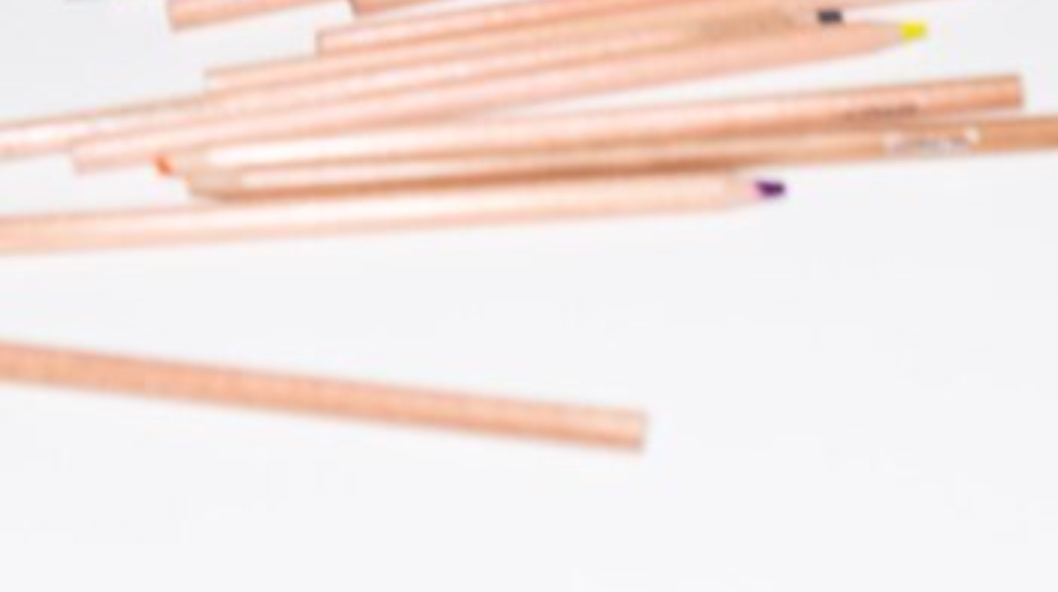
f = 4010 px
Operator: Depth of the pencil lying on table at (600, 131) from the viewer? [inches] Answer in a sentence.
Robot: The distance between the lens and the pencil lying on table at (600, 131) is 31.5 in.
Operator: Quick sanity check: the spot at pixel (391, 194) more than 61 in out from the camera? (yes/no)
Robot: no
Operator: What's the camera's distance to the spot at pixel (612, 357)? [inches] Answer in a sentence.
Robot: The picture puts the spot at pixel (612, 357) at a depth of 30.3 in.
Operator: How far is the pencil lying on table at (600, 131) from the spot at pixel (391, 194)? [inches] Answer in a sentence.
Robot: The distance of the pencil lying on table at (600, 131) from the spot at pixel (391, 194) is about 1.7 in.
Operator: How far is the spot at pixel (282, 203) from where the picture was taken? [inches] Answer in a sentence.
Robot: The camera is separated from the spot at pixel (282, 203) by 31.3 in.
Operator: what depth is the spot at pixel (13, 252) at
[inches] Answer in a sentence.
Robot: In this image, the depth of the spot at pixel (13, 252) is roughly 31.1 in.
